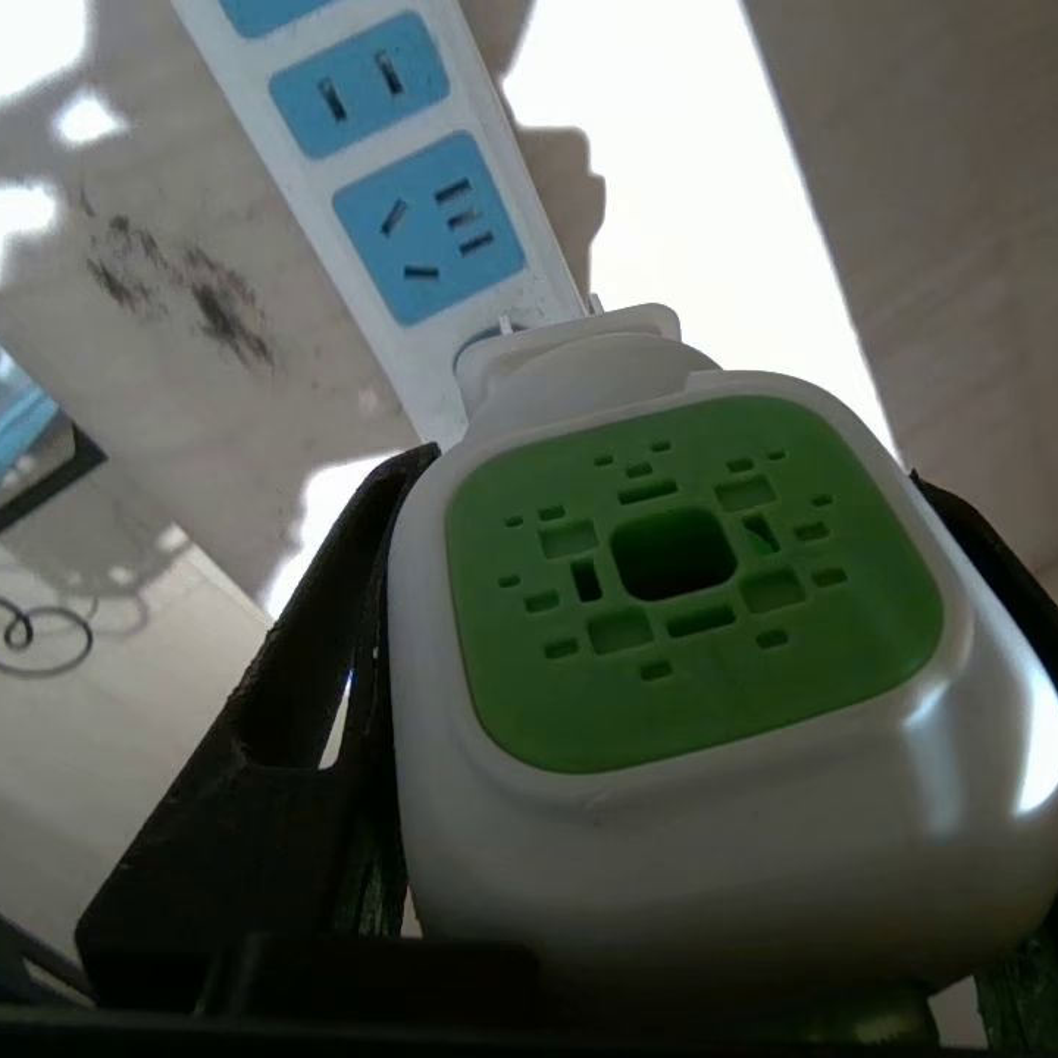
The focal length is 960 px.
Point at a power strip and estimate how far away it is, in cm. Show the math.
Location: (375, 122)
Endpoints: (302, 228), (504, 113)
Apparent size = √((504 - 302)² + (228 - 113)²) = 232 px
True size ≈ 5.3 cm
Distance from the camera = focal length · true size / apparent size = 960 · 5.3 / 232 = 21.9 cm
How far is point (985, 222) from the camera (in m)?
0.290
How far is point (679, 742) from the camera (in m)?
0.069
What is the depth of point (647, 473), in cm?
8.6
